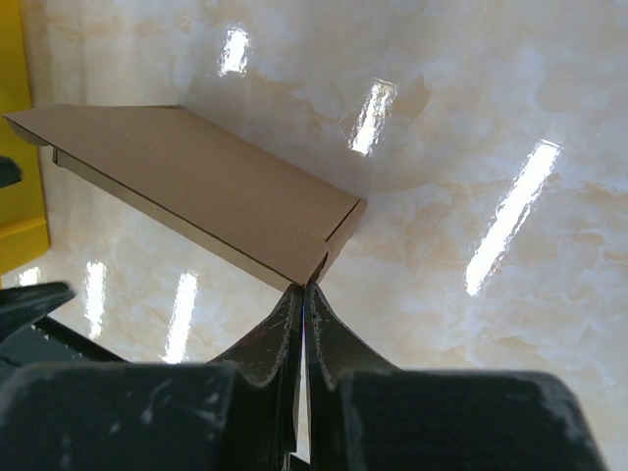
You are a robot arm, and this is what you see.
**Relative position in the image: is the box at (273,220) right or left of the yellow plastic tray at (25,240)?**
Right

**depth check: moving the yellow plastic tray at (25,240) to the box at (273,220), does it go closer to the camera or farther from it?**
Closer

